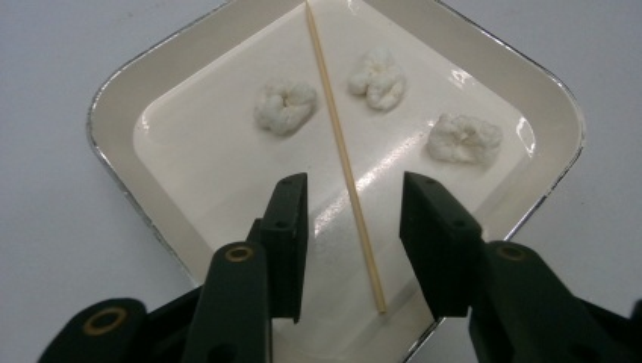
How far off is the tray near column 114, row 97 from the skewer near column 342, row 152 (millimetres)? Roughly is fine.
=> 95
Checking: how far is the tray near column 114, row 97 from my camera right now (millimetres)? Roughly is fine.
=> 132
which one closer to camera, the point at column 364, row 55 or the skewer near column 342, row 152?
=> skewer near column 342, row 152
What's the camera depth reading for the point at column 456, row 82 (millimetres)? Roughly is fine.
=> 149
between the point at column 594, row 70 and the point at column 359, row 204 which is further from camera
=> point at column 594, row 70
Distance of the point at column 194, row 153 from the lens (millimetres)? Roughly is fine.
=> 137
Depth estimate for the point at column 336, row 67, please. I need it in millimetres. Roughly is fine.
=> 153
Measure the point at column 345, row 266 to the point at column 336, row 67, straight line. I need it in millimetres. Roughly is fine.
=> 91
